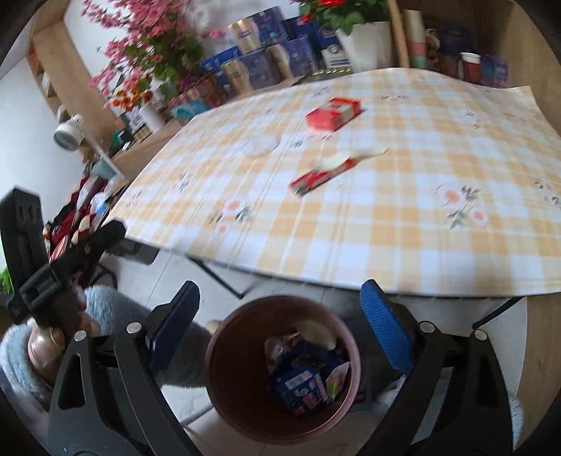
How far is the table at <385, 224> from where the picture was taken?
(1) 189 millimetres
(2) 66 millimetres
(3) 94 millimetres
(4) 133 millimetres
(1) 189 millimetres
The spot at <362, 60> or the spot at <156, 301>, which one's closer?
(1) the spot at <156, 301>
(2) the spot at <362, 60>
(2) the spot at <362, 60>
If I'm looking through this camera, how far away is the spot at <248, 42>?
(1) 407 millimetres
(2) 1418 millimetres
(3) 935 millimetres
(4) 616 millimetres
(4) 616 millimetres
